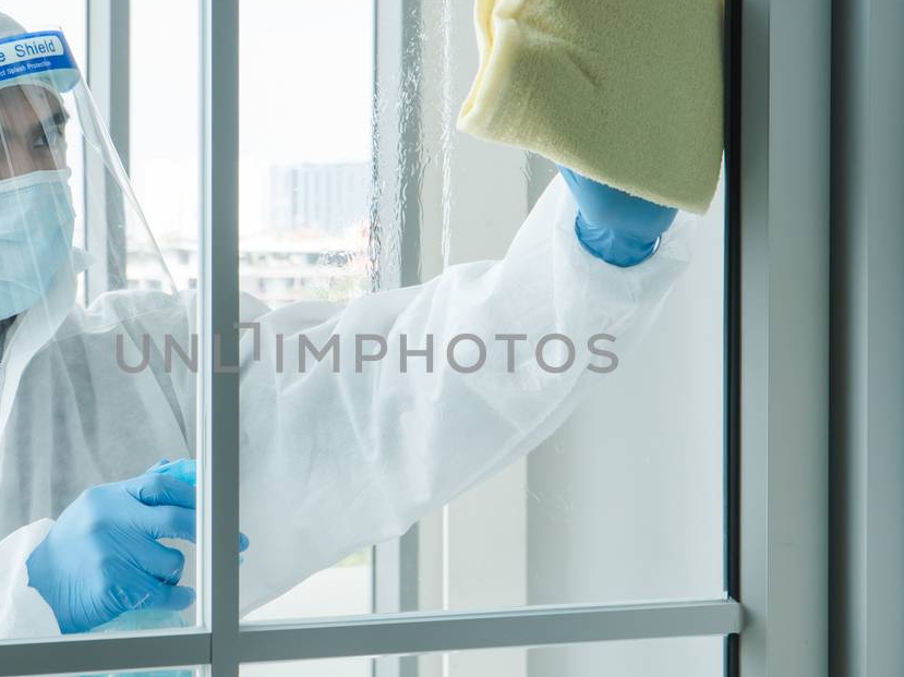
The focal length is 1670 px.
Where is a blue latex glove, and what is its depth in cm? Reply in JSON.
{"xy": [118, 548], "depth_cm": 132.0}
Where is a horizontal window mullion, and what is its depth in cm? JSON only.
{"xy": [167, 651], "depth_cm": 130.4}
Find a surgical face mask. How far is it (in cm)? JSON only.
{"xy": [1, 241], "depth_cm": 137.8}
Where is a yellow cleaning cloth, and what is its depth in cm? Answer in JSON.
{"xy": [603, 53], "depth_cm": 133.7}
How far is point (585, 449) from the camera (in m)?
1.453
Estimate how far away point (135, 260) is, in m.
1.360
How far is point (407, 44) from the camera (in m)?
1.402
